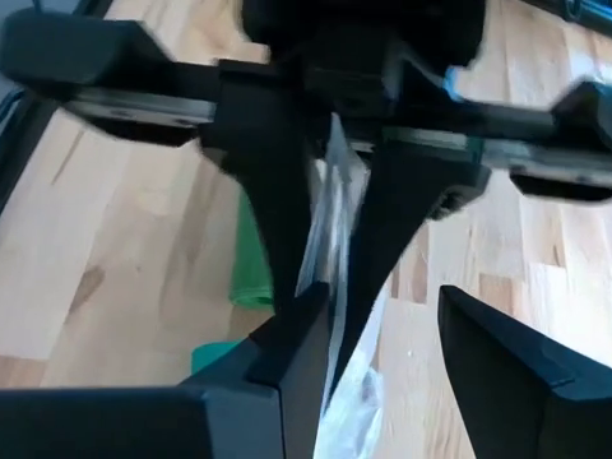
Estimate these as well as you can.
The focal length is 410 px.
From the fingertips, the distance to the green roll at (x=251, y=284) comes to 14.2 cm.
